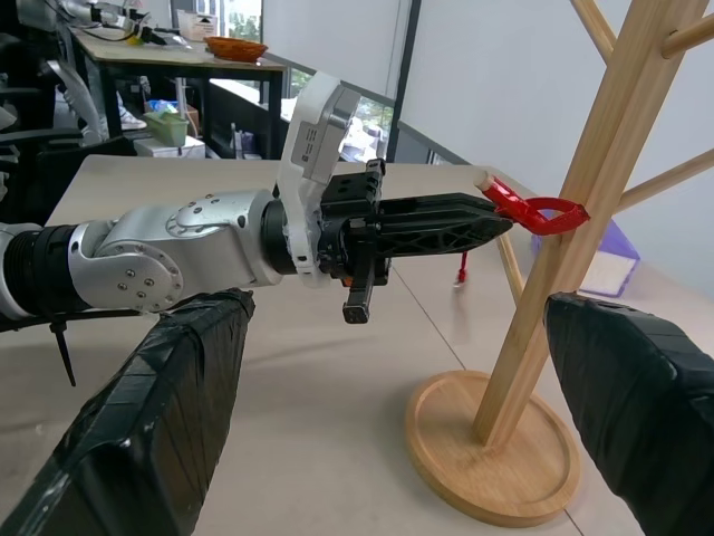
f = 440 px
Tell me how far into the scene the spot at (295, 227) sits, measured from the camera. About 23.8 cm from the camera.
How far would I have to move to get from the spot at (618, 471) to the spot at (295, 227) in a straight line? Roughly 18.9 cm.
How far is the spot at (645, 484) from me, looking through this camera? Close to 6.9 cm.
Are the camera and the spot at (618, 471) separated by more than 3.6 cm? Yes.
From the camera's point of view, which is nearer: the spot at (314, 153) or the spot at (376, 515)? The nearer one is the spot at (314, 153).
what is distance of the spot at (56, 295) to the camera The depth is 26.3 cm.
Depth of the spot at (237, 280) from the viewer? About 26.4 cm.
